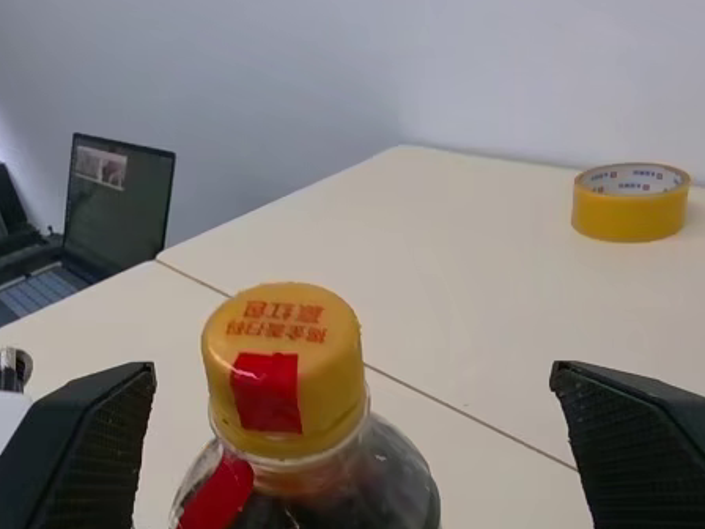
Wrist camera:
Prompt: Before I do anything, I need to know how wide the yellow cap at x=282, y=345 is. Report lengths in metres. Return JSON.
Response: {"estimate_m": 0.023}

